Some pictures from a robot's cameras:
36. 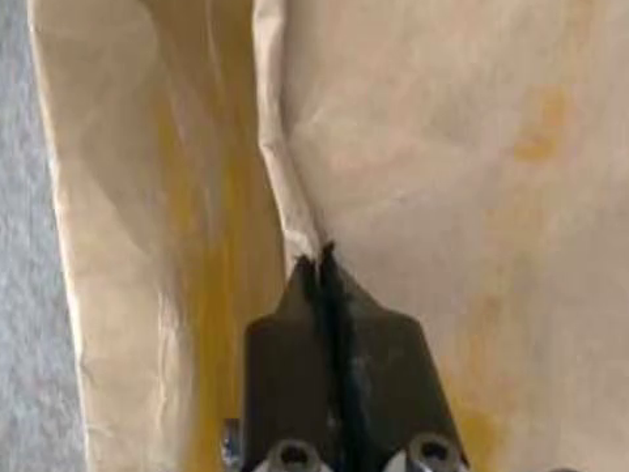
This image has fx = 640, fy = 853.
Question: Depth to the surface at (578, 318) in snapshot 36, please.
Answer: The surface at (578, 318) in snapshot 36 sits about 16.7 centimeters away.

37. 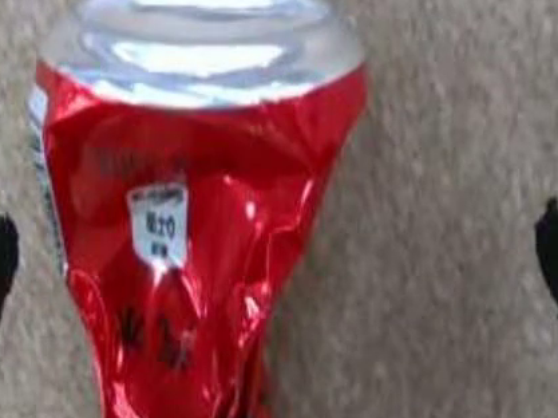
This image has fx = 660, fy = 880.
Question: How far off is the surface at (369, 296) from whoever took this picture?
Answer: Estimated at 14.6 centimeters.

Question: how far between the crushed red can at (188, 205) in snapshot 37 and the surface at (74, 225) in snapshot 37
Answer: Estimated: 2.0 centimeters.

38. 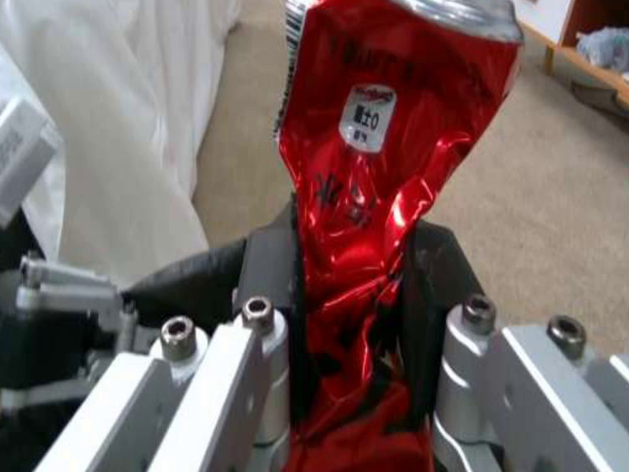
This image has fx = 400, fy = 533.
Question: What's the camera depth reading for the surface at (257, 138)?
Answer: 116.9 centimeters, roughly.

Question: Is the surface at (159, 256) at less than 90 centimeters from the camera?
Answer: Yes

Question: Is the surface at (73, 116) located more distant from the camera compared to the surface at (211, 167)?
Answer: No

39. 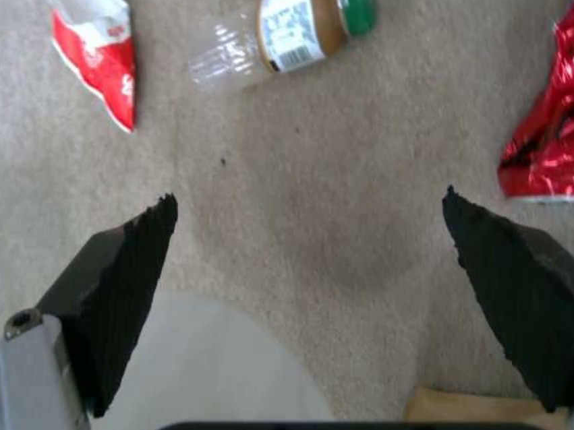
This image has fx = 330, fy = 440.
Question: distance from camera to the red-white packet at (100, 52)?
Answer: The red-white packet at (100, 52) sits about 37.4 centimeters away.

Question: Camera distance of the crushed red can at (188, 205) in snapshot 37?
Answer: Looks like 10.8 centimeters.

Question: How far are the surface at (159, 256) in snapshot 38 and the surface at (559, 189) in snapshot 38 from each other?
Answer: approx 105.5 centimeters

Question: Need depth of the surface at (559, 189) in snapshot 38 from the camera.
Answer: Looks like 111.3 centimeters.

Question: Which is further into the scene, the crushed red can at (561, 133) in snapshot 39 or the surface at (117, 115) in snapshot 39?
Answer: The surface at (117, 115) in snapshot 39, it's more distant.

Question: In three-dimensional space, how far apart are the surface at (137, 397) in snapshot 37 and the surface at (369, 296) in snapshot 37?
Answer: Around 5.8 centimeters, point to point.

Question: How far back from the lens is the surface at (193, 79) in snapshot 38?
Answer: Roughly 106.5 centimeters.

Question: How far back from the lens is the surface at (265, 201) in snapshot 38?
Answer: Roughly 97.8 centimeters.

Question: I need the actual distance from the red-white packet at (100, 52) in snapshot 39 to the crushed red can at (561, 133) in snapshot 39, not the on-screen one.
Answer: Best guess: 43.4 centimeters.

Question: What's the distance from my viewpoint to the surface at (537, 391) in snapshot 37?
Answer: I'd say 14.3 centimeters.

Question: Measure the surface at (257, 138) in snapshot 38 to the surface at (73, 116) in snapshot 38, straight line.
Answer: roughly 73.9 centimeters

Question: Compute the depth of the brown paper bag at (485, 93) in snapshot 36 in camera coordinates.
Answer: The brown paper bag at (485, 93) in snapshot 36 sits about 16.0 centimeters away.

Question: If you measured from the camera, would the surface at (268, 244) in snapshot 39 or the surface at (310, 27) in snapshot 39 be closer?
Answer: The nearer one is the surface at (310, 27) in snapshot 39.

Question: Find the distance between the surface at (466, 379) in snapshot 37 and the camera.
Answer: It's about 14.5 centimeters away.

